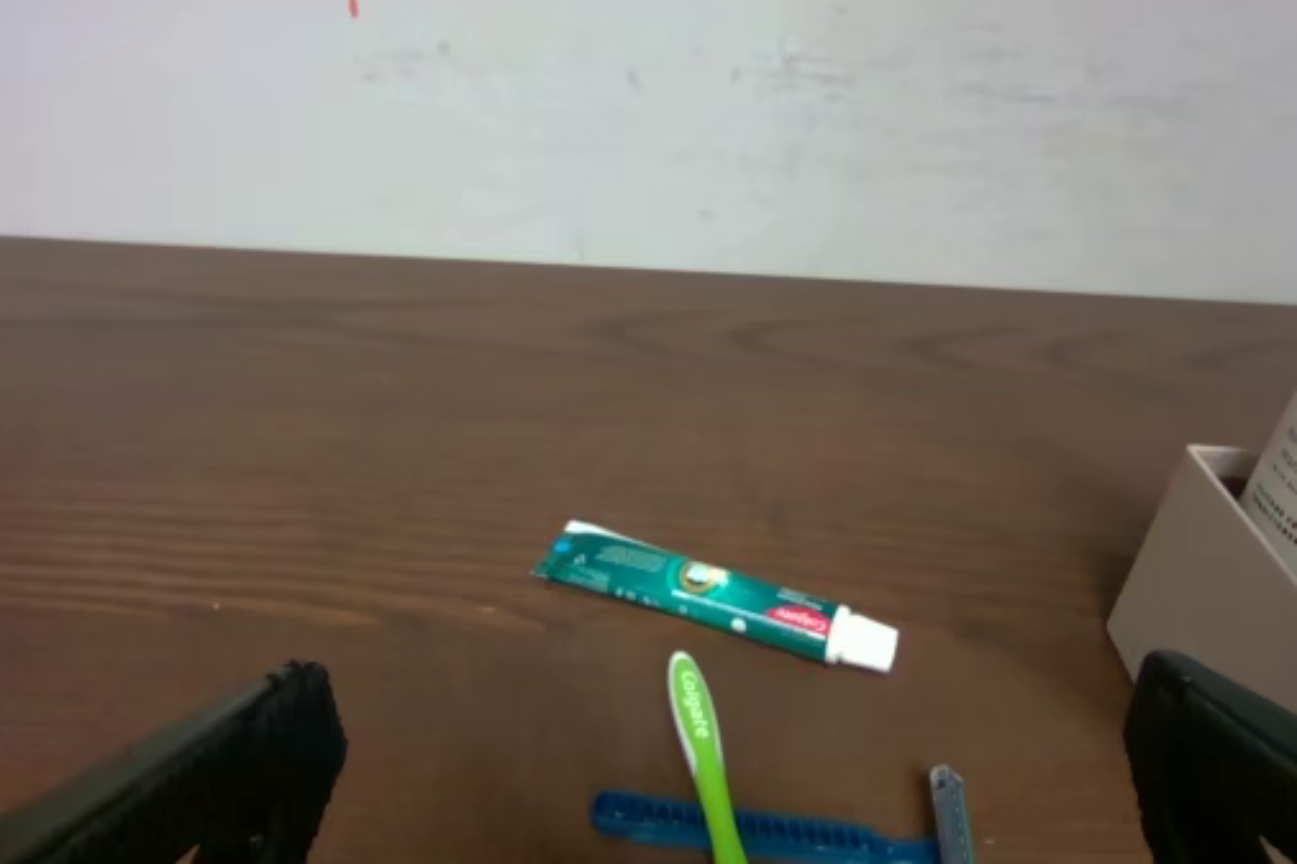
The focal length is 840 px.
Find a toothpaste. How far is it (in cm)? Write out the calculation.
Position in the image: (601, 560)
Opposite edges: (554, 547), (893, 649)
Apparent size = √((893 − 554)² + (649 − 547)²) = 354 px
Actual size ≈ 14.0 cm
Distance from the camera = focal length × actual size ÷ apparent size = 840 × 14.0 ÷ 354 = 33.2 cm
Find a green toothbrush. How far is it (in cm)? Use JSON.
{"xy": [688, 685], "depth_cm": 28.0}
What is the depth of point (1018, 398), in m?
0.49
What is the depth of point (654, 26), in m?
0.53
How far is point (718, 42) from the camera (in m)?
0.53
